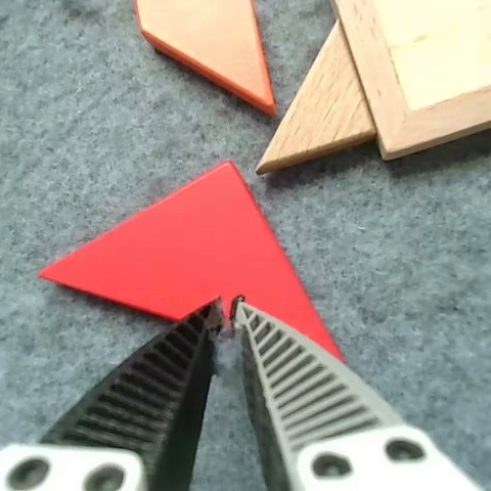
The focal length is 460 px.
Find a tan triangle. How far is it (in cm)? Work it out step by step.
Position in the image: (326, 120)
Edges: (296, 96), (371, 137)
Size in pixels = √((371 − 296)² + (137 − 96)²) = 85 px
True size ≈ 2.4 cm
Distance = focal length × true size / size in pixels = 460 × 2.4 / 85 = 13.0 cm
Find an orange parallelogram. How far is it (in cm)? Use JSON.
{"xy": [211, 36], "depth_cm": 13.3}
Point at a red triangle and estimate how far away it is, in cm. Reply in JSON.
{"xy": [202, 246], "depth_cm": 13.1}
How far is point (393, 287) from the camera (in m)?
0.129
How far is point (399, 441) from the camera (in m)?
0.073
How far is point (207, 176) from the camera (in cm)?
13.2
